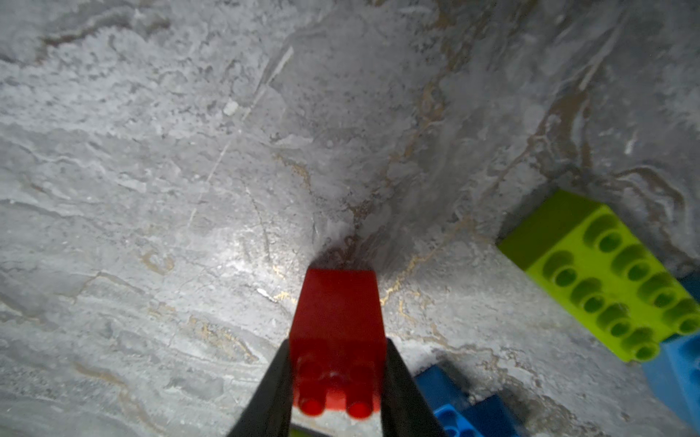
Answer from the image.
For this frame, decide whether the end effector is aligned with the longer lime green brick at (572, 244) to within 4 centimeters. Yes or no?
No.
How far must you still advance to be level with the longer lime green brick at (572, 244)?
About 0.4 inches.
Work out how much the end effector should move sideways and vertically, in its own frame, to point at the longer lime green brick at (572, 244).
Right: 3.1 inches; up: 1.6 inches.
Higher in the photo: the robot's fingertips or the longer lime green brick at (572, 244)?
The longer lime green brick at (572, 244).
